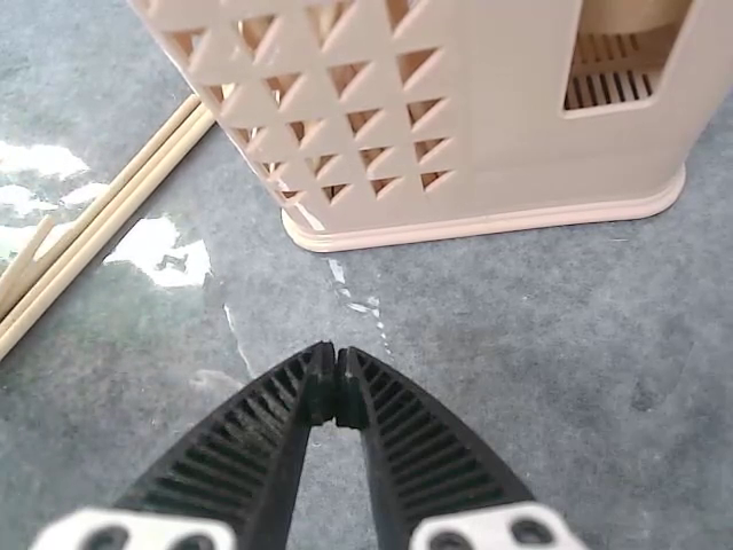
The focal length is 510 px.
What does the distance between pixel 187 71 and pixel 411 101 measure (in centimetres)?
5.3

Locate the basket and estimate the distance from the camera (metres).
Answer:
[494,149], 0.146 metres

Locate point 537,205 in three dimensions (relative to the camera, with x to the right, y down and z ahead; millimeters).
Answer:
(55, -24, 177)

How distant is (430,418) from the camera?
0.102 metres

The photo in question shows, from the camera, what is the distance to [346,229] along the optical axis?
0.188m

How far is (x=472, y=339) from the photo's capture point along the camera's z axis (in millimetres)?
173

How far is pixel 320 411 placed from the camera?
0.117 m

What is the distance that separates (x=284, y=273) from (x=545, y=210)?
98mm

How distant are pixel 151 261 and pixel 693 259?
0.658ft

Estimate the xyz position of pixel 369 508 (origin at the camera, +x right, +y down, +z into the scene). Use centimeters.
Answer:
(-0.3, 7.1, 15.9)

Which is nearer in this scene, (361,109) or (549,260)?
(361,109)

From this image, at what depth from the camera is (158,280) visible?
20.8cm

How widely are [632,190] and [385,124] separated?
0.090m

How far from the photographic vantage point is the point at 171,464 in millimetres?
87

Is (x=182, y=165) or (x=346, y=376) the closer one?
(x=346, y=376)

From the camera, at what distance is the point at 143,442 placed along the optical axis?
0.181 m

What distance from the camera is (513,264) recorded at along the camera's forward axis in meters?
0.182

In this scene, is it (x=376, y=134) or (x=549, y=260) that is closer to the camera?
(x=376, y=134)
